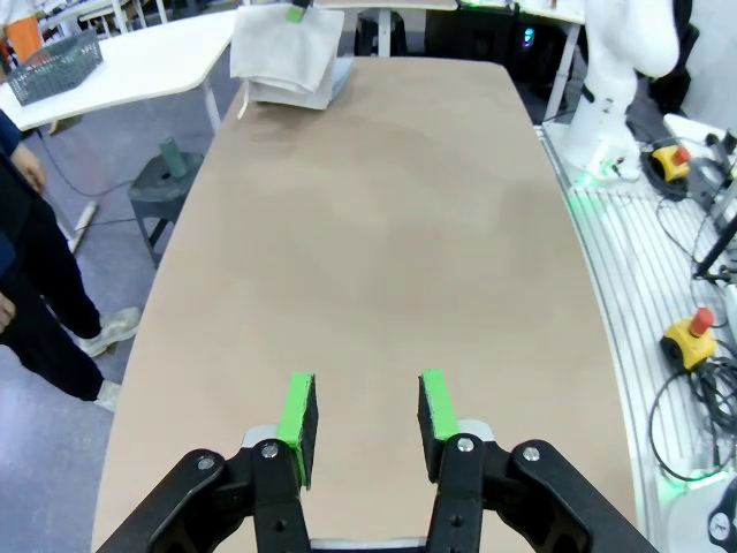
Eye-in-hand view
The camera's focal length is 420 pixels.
I need to know if the surface at <118, 315> is closer than 65 cm to the camera. Yes or no?
no

depth from camera for the surface at <108, 254>
169.9 cm

Would you say the surface at <484, 169> lies more than 100 cm from where the camera is? Yes or no?
no

